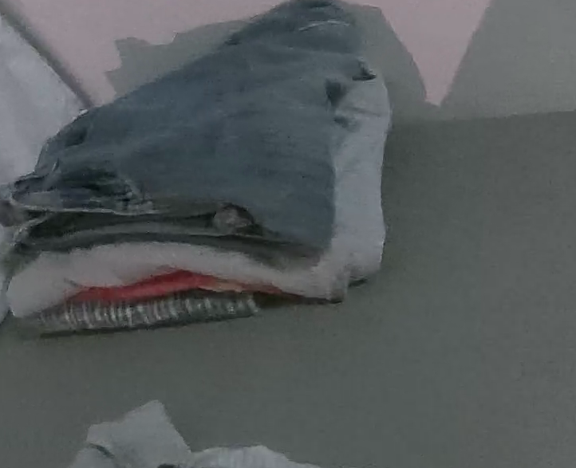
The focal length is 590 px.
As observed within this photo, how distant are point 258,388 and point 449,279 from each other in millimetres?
139

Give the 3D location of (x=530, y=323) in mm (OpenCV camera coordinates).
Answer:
(136, 45, 308)

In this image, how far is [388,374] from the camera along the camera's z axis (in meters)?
0.328

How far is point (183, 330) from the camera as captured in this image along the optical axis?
45.0cm

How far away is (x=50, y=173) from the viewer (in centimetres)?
43.2

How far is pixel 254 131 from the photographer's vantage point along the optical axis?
1.227 feet

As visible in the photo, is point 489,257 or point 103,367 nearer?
point 489,257

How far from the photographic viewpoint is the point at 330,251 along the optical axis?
0.377m

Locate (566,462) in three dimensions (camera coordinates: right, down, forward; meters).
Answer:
(0.132, 0.098, 0.238)

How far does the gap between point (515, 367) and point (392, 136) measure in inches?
11.08

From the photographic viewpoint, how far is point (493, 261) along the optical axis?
14.08 inches

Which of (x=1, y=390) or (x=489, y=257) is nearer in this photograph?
(x=489, y=257)

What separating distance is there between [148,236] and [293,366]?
0.429 feet

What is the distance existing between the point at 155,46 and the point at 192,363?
329mm

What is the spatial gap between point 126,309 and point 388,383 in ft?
0.765

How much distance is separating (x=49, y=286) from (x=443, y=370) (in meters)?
0.321

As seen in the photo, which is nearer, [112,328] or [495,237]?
[495,237]

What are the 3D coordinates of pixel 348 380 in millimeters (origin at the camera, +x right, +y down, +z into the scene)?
(36, 85, 339)

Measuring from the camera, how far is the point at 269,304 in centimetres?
42.8

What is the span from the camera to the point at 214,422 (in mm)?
360

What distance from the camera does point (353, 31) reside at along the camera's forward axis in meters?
0.454
